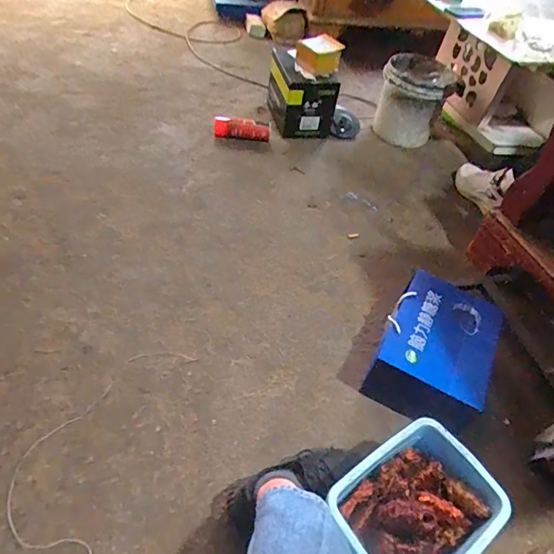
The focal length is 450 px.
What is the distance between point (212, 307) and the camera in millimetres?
1132

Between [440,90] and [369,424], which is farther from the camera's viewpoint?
[440,90]

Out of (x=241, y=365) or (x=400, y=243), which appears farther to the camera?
(x=400, y=243)

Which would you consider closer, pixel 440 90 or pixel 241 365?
pixel 241 365

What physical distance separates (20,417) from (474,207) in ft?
4.624

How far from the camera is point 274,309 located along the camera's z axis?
1.156 m

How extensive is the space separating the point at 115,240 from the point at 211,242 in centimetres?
25.9

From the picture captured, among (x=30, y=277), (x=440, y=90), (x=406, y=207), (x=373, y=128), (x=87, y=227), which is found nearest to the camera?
(x=30, y=277)

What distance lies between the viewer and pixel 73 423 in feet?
2.820

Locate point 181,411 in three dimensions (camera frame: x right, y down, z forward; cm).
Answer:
(-19.6, 27.7, 92.8)

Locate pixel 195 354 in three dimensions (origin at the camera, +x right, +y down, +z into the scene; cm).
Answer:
(-18.6, 17.5, 102.6)

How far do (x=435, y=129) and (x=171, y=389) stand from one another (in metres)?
1.550

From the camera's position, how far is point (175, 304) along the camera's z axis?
43.65 inches

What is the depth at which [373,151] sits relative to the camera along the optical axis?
1.741 meters

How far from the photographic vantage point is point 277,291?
120.3cm

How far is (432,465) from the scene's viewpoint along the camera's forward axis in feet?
2.594

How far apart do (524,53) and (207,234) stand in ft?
3.565

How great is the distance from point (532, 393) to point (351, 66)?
1.660 m

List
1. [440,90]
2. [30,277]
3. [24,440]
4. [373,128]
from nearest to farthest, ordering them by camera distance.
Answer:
[24,440]
[30,277]
[440,90]
[373,128]

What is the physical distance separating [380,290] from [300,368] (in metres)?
0.350

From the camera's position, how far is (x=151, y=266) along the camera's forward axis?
1181 millimetres

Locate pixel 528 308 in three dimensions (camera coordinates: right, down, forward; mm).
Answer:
(657, 83, 1178)

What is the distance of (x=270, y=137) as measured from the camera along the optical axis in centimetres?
173.3
